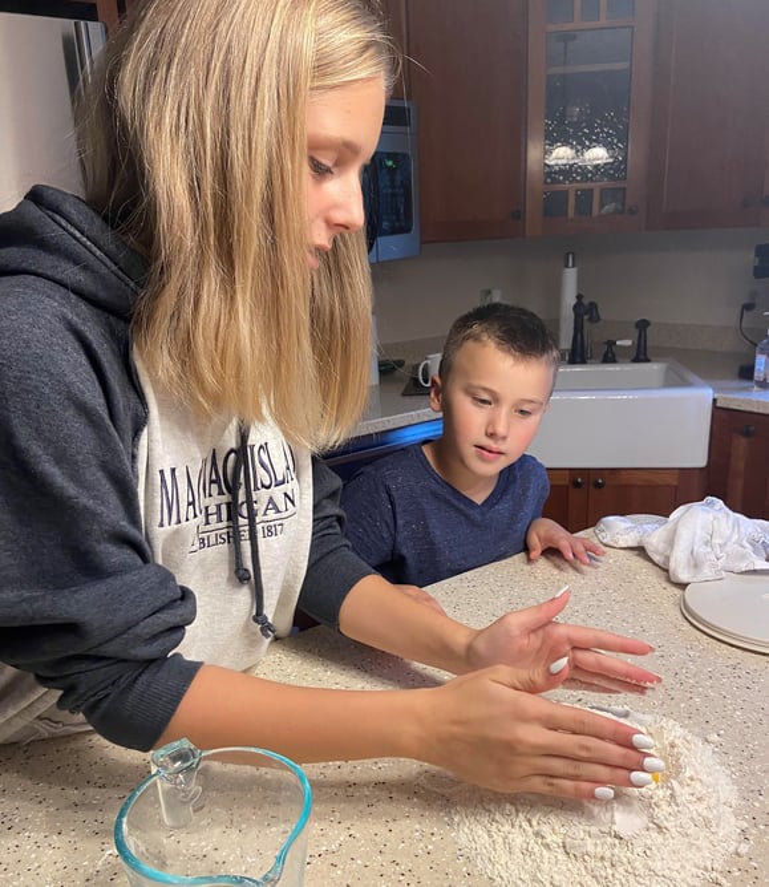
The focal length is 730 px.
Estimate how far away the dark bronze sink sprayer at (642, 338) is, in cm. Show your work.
Edges: (641, 318), (640, 363)
Physical span ≈ 15.7 cm
Span in the image = sqrt((641 - 640)^2 + (363 - 318)^2) = 45 px
Depth = focal length * physical span / span in the image = 730 * 15.7 / 45 = 254.7 cm
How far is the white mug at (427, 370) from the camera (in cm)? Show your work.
Edges: (434, 353), (424, 387)
Physical span ≈ 11.1 cm
Span in the image = sqrt((434 - 424)^2 + (387 - 353)^2) = 35 px
Depth = focal length * physical span / span in the image = 730 * 11.1 / 35 = 231.5 cm
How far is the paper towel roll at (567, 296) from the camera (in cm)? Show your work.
Edges: (570, 251), (565, 353)
Physical span ≈ 37.0 cm
Span in the image = sqrt((570 - 565)^2 + (353 - 251)^2) = 102 px
Depth = focal length * physical span / span in the image = 730 * 37.0 / 102 = 264.8 cm
